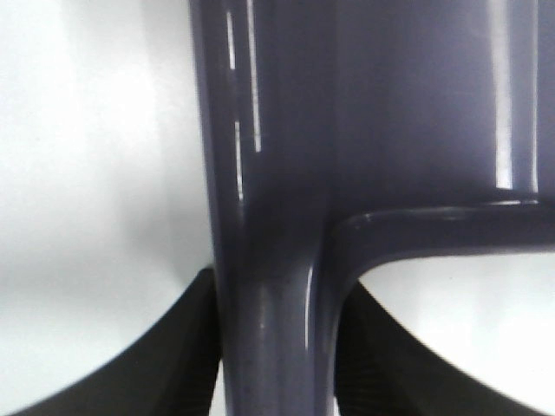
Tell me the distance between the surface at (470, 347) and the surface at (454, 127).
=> ~2.7 inches
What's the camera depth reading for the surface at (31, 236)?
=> ~4.2 inches
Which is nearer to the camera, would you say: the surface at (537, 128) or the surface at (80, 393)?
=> the surface at (80, 393)
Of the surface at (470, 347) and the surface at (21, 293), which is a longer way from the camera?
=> the surface at (470, 347)
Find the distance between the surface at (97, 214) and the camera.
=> ~4.2 inches
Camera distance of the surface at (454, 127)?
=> ~4.5 inches
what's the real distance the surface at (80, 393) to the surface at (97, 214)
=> ~2.0 inches
